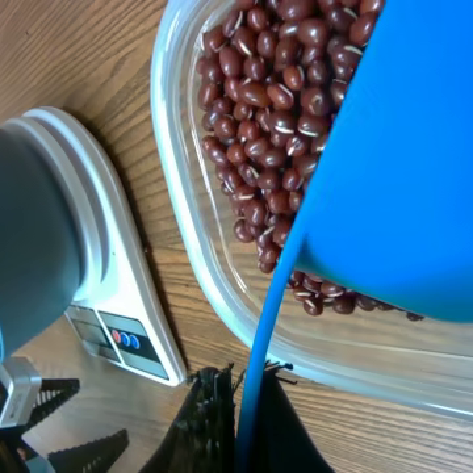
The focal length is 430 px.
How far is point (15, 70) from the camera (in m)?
0.35
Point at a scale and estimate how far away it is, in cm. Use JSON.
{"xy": [113, 314], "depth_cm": 33.1}
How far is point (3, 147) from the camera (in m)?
0.25
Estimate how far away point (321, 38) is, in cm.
11.0
